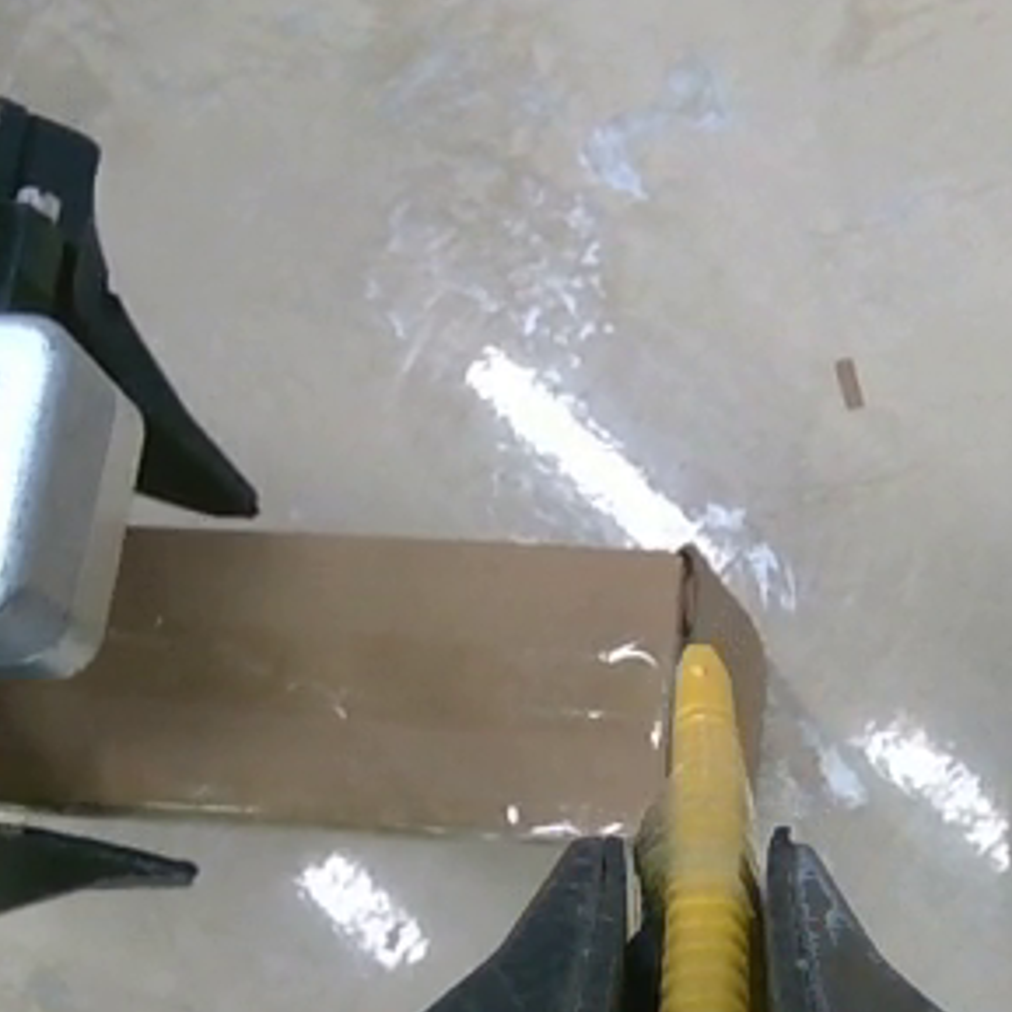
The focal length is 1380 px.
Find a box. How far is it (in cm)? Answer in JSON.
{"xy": [369, 681], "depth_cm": 28.3}
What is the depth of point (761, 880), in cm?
13.2
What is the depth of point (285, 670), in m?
0.28
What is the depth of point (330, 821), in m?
0.28
